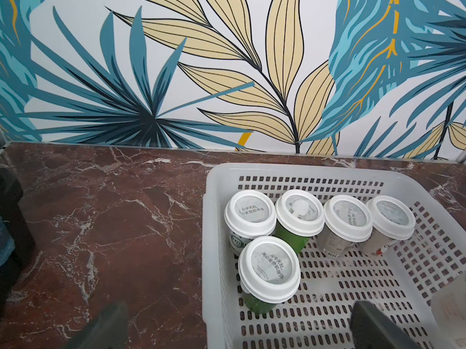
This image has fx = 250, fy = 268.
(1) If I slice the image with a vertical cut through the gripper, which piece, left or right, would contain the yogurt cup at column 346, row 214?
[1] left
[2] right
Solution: [2]
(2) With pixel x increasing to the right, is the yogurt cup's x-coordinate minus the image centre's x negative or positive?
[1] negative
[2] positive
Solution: [2]
